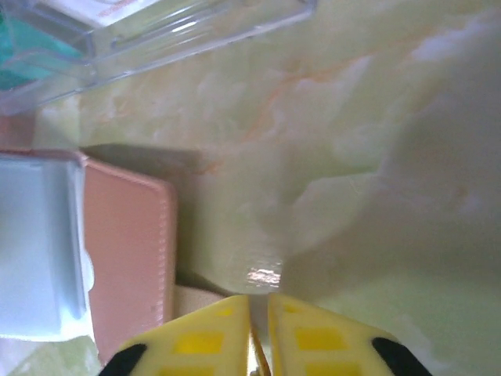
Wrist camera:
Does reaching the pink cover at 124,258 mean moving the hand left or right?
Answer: left
